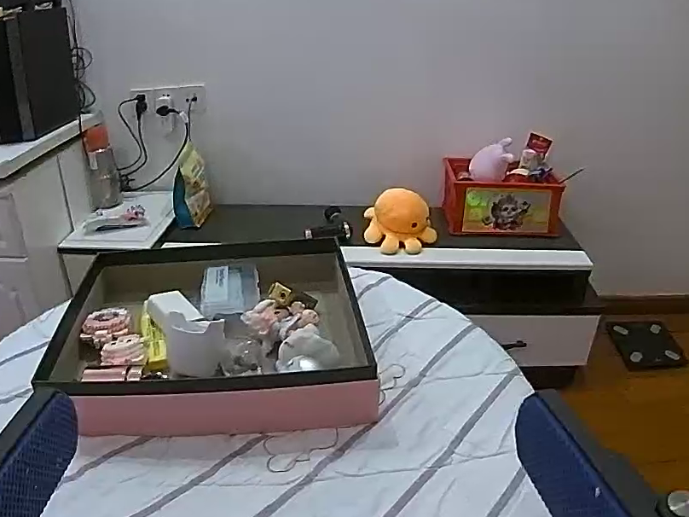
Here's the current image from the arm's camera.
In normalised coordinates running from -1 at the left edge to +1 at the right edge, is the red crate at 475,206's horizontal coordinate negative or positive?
positive

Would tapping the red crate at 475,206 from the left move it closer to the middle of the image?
no

